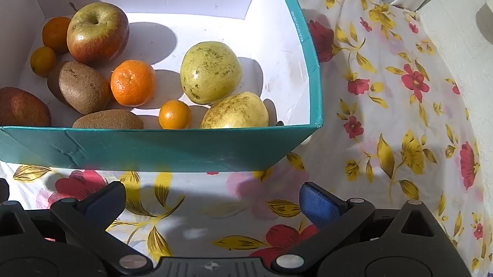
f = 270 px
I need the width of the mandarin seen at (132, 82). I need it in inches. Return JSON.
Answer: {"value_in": 1.7}
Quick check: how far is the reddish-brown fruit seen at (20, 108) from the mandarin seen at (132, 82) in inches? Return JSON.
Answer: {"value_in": 4.1}
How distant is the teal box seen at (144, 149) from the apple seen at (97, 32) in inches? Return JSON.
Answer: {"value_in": 5.3}
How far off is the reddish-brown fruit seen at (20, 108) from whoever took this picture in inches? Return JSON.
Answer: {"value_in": 7.1}
